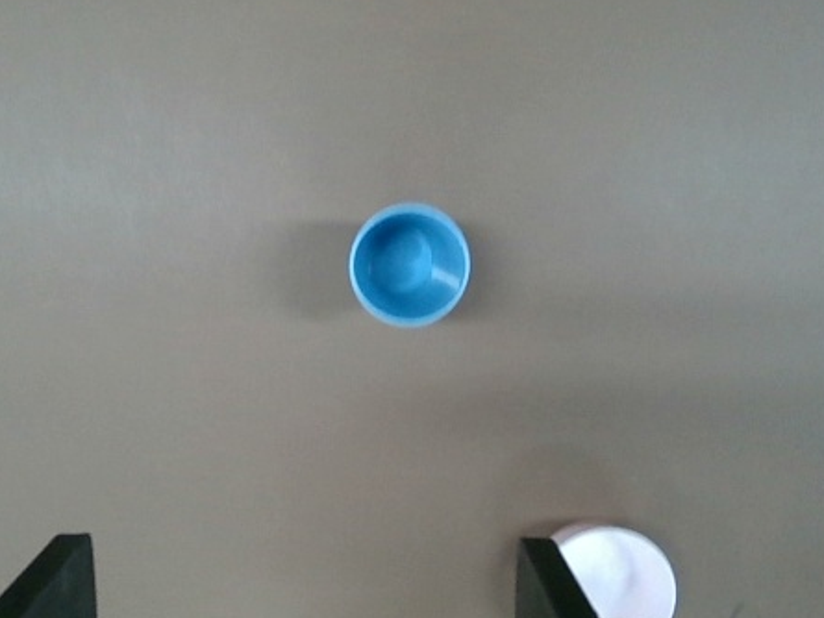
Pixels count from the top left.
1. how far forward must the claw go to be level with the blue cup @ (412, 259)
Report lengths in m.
Roughly 0.439 metres.
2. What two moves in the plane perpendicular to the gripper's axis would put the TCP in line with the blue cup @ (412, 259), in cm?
You'd move 6.1 centimetres to the right and 6.5 centimetres up.
